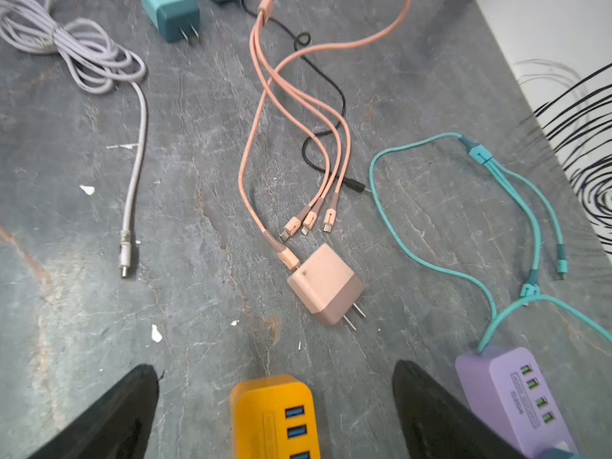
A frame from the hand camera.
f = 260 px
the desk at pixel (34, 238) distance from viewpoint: 6.2 inches
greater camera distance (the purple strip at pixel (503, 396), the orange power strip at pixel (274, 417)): the purple strip
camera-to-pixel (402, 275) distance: 10.0 inches
